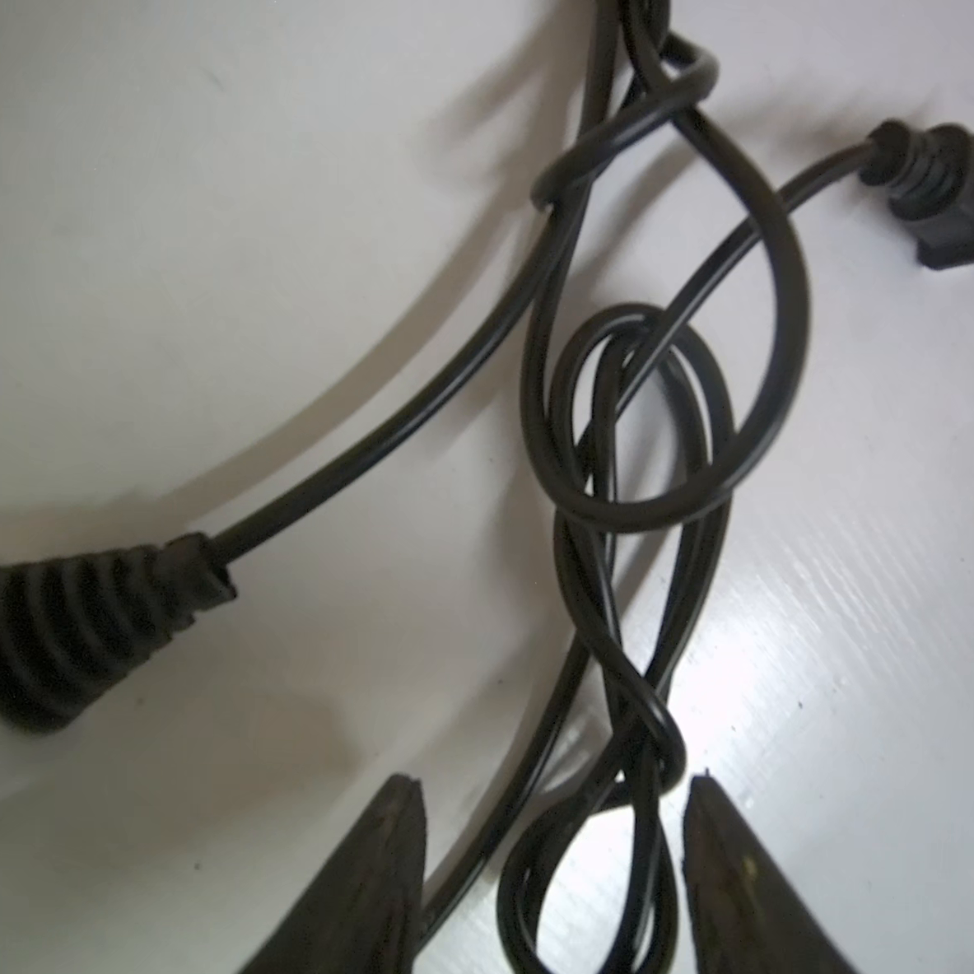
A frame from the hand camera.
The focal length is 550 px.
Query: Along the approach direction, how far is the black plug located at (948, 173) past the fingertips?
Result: about 7.4cm
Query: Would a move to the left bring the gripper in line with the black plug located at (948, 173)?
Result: no
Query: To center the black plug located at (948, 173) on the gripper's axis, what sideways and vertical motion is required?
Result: 8.6cm to the right, 9.2cm up
